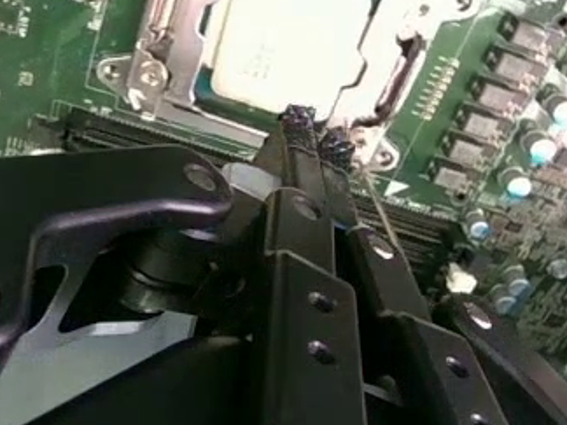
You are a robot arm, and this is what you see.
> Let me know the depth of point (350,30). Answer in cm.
20.3 centimeters
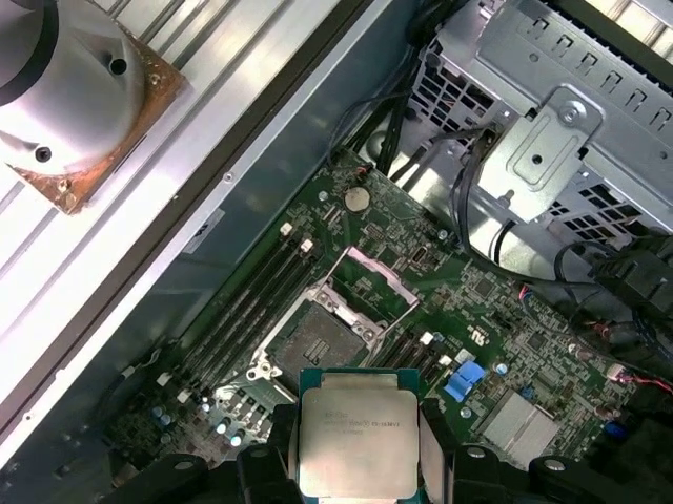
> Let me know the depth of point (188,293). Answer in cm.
28.2 centimeters
